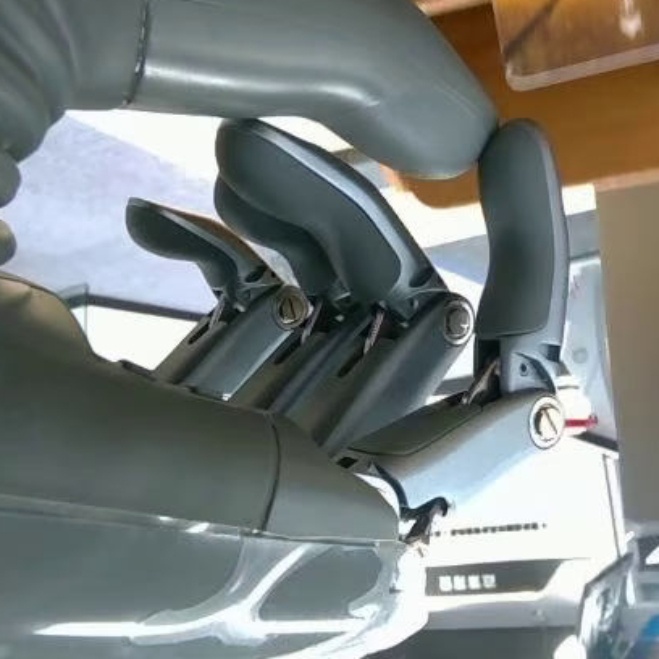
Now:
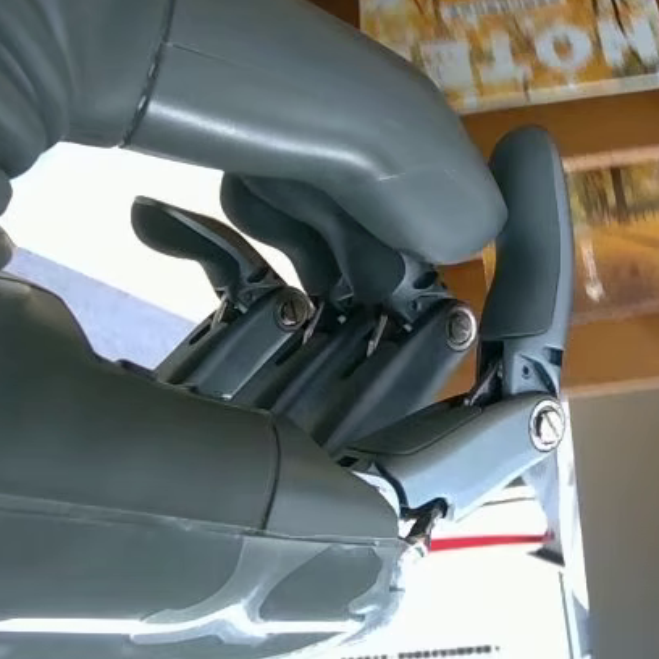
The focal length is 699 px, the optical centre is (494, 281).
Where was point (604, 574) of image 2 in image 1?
[644, 406]
